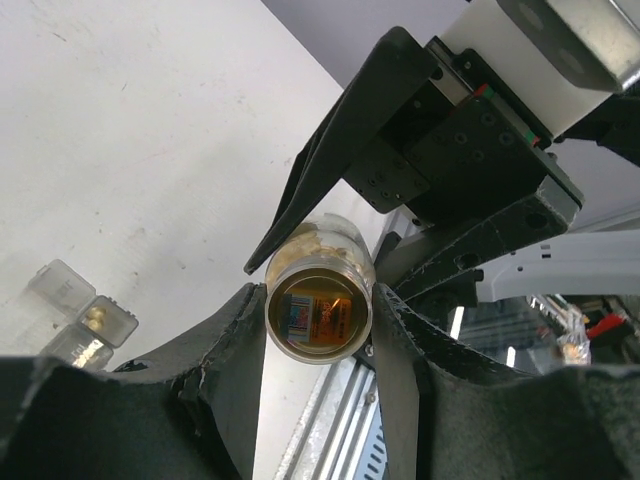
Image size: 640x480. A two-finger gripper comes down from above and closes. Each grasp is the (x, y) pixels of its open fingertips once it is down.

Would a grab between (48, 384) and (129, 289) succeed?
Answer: Yes

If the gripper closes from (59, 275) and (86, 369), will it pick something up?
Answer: No

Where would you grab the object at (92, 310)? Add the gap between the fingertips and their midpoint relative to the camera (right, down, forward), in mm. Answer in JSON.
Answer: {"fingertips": [[32, 366], [106, 284]], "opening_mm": 77, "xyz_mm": [-193, 61, 302]}

